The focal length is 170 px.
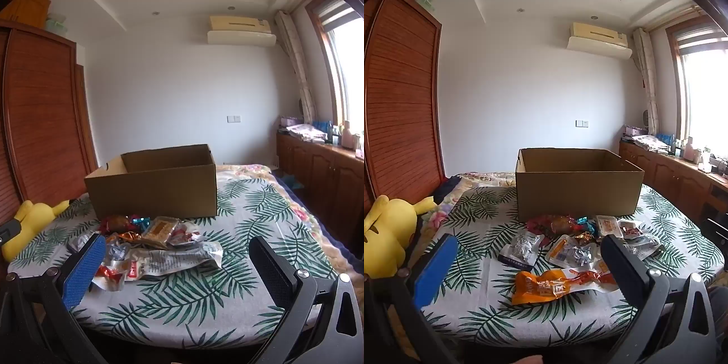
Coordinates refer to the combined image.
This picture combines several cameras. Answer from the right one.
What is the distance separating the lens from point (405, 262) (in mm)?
417

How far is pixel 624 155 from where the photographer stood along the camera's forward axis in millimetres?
2143

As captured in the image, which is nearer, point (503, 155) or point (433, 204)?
point (433, 204)

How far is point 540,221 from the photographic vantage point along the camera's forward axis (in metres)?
0.362

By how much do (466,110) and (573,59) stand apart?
5.007 feet

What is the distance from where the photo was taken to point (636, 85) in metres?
1.951

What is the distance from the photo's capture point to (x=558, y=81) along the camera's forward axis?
1.881 metres

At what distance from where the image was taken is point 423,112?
857mm

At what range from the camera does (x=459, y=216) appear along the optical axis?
38.5cm

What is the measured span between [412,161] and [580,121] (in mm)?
1917

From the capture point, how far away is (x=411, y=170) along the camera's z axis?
76.4 cm

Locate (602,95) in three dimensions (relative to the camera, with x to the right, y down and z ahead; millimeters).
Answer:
(768, -1145, 1988)

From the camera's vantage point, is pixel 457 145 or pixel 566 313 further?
pixel 457 145

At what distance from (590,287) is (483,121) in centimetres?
214.4

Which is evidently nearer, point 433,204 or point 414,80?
point 433,204

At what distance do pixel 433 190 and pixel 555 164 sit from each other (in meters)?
0.943

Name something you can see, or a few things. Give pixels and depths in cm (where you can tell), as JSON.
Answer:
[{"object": "orange packet", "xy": [548, 286], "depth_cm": 20.5}, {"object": "wooden slatted wardrobe", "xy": [391, 112], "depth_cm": 53.5}, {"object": "wooden cabinet", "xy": [685, 179]}, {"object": "yellow plush toy", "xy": [385, 235], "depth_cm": 35.4}, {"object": "open brown cardboard box", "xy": [576, 188], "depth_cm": 35.7}]

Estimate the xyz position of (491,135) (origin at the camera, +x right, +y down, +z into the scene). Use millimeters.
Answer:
(-673, -596, 2037)
